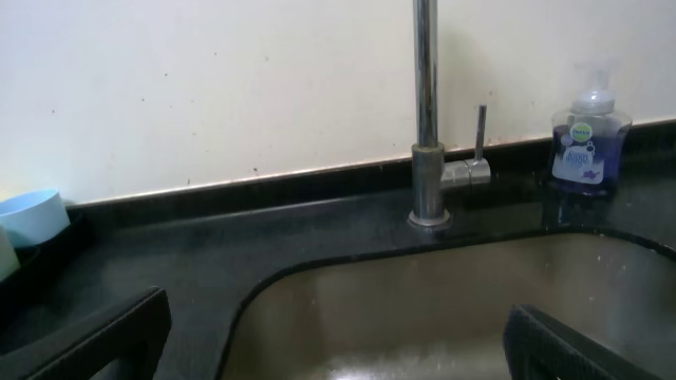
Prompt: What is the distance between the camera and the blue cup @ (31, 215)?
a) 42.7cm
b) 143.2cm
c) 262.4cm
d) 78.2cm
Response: a) 42.7cm

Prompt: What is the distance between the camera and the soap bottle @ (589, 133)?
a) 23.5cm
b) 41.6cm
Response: b) 41.6cm

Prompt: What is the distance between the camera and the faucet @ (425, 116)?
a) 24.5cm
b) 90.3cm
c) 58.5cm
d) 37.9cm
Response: d) 37.9cm

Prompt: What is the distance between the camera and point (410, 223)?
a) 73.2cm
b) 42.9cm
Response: b) 42.9cm

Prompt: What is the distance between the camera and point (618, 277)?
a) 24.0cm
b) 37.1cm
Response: b) 37.1cm

